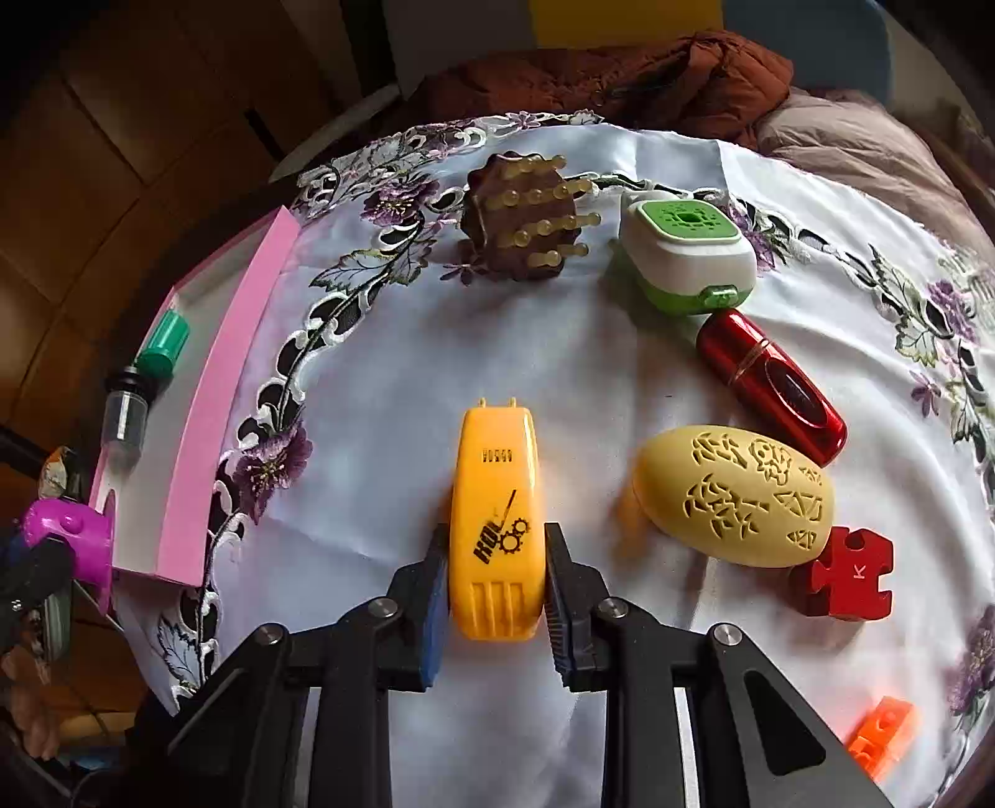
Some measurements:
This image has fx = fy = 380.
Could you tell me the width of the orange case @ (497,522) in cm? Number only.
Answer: 2.6
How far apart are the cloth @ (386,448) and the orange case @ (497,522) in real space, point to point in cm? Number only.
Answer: 7.1
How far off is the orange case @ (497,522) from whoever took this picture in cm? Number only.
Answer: 10.0
